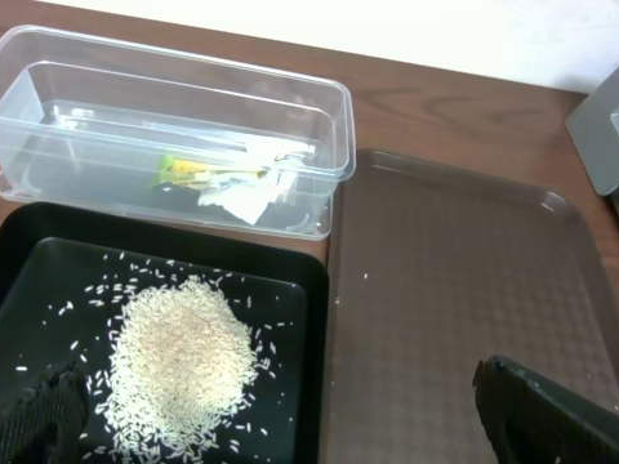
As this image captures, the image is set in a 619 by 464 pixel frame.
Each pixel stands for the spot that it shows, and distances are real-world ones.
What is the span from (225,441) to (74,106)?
36.4 cm

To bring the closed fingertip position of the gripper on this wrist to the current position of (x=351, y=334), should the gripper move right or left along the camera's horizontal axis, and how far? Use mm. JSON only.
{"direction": "right", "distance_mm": 44}

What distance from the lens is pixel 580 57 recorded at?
0.66 m

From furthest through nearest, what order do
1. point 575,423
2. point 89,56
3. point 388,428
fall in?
point 89,56
point 388,428
point 575,423

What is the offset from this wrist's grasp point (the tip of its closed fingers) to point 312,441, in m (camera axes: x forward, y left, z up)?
(0.209, -0.010, -0.118)

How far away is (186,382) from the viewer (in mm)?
316

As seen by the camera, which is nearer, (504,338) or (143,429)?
(143,429)

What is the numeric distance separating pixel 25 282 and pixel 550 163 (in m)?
0.62

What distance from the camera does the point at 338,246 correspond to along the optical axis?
424 millimetres

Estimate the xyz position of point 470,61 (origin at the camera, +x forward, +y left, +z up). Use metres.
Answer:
(0.657, -0.244, 0.262)

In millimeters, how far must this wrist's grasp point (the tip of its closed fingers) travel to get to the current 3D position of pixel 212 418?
247

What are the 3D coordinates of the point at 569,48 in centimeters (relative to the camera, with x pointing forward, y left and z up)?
(64.4, -38.3, 27.2)

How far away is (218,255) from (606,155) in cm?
51.3

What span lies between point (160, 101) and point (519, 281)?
16.47 inches

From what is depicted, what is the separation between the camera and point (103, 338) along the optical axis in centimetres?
32.1

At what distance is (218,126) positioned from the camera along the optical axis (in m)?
0.45

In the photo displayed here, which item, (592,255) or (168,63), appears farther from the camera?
(592,255)

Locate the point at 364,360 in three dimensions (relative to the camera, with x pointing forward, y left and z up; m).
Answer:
(0.362, -0.046, -0.110)

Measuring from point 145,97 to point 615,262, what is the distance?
0.55 m

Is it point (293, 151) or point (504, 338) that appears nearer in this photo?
point (504, 338)

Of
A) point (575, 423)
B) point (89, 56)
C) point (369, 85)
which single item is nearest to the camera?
point (575, 423)

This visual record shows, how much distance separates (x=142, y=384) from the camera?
30.9 cm

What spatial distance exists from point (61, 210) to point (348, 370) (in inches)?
10.94

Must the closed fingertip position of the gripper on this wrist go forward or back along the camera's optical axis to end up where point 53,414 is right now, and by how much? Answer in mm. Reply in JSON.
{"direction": "back", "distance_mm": 17}

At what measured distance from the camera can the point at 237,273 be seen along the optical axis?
1.255 ft

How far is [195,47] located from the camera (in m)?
0.57

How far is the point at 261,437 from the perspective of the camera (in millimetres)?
309
